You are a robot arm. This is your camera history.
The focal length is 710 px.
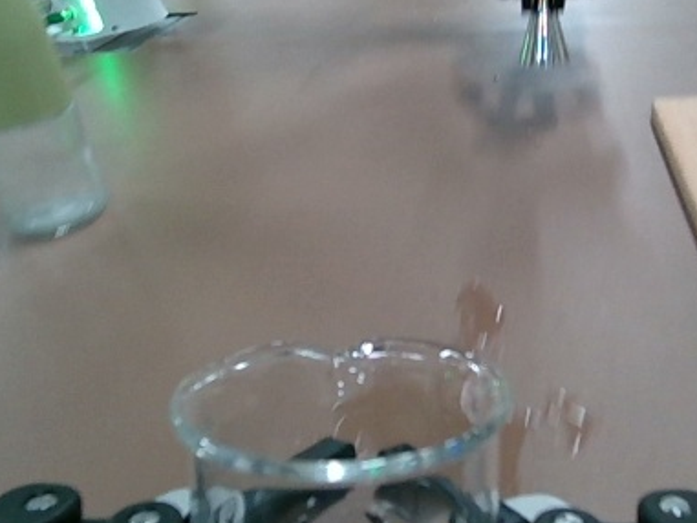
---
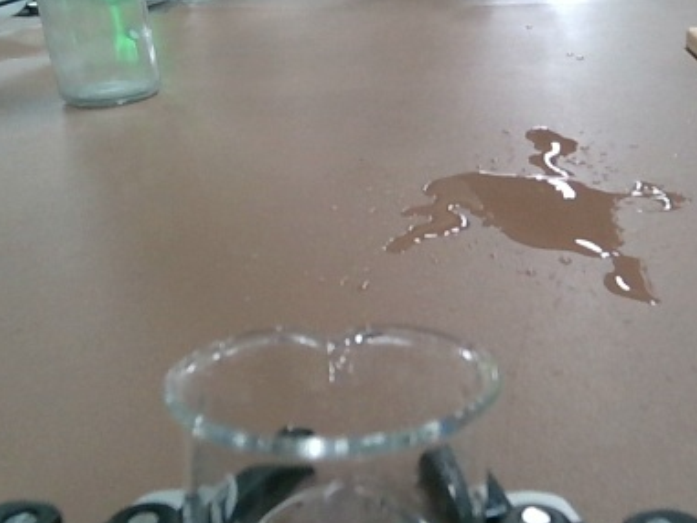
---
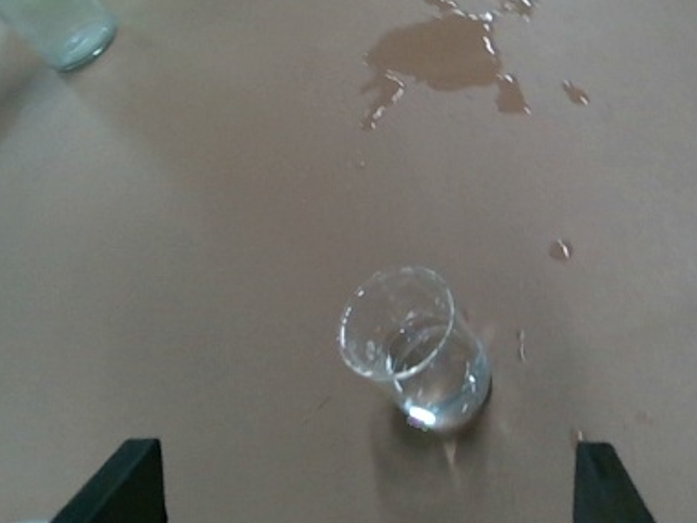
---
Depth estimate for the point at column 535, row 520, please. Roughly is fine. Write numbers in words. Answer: two hundred seventy-two millimetres
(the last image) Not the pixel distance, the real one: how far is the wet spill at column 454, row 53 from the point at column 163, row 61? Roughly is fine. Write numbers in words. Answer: two hundred fifty-nine millimetres
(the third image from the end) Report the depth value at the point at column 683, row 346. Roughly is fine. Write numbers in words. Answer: three hundred thirty-three millimetres
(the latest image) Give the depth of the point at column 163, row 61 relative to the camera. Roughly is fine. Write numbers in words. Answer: five hundred seventy-five millimetres
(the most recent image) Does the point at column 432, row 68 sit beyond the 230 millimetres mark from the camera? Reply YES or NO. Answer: YES
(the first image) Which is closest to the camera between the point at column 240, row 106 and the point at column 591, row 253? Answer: the point at column 591, row 253
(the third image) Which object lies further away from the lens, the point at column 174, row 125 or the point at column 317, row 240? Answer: the point at column 174, row 125
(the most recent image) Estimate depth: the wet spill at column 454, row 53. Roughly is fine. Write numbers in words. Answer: four hundred thirty-two millimetres
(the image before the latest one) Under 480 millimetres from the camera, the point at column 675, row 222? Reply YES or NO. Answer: YES
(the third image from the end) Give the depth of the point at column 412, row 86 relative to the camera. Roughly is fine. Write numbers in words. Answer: six hundred eighty-eight millimetres
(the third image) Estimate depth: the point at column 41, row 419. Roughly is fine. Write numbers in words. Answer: four hundred sixteen millimetres
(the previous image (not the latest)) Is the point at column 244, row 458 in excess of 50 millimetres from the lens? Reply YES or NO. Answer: YES
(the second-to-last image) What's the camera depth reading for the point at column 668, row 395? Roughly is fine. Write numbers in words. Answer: one hundred eighty-seven millimetres
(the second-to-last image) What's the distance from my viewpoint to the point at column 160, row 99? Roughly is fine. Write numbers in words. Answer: five hundred twenty-one millimetres
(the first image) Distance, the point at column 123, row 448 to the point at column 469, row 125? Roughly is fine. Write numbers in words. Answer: three hundred eighty-one millimetres
